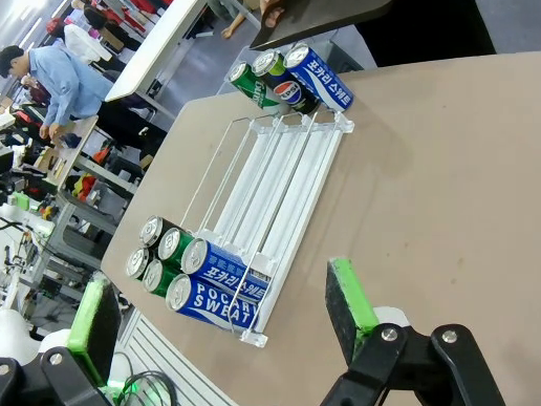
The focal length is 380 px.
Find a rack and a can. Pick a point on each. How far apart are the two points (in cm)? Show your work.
Rack: pixel (258, 214), depth ≈ 65.8 cm
Can: pixel (304, 62), depth ≈ 57.9 cm
Offset in the image plane ≈ 25.5 cm
Depth offset = 65.8 − 57.9 = 7.9 cm
Distance = √(offset in the image plane² + depth offset²) = √(25.5² + 7.9²) = 26.7 cm
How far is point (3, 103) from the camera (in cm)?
380.3
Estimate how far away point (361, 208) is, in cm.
51.6
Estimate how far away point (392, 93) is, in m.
0.58
